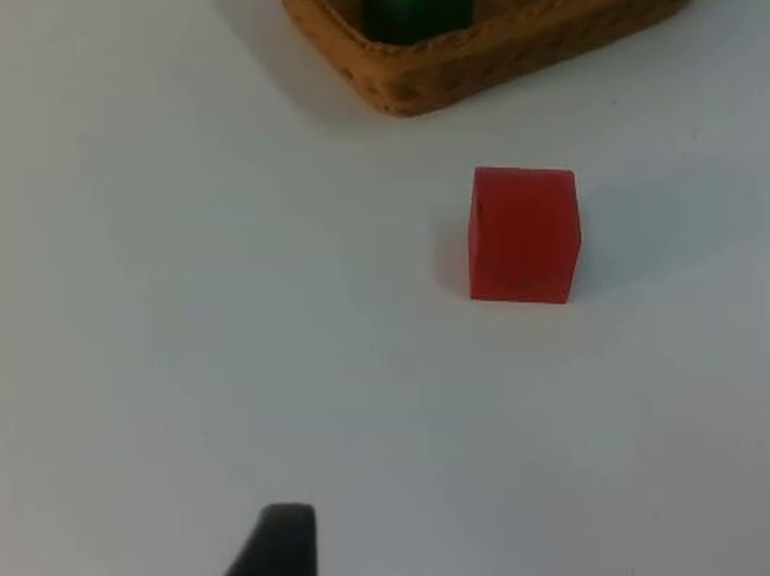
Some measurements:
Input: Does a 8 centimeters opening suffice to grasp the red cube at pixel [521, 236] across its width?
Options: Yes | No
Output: Yes
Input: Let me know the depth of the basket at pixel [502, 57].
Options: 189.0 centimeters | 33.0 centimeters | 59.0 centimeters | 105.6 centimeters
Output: 59.0 centimeters
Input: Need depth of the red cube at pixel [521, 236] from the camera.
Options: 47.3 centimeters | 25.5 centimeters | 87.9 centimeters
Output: 47.3 centimeters
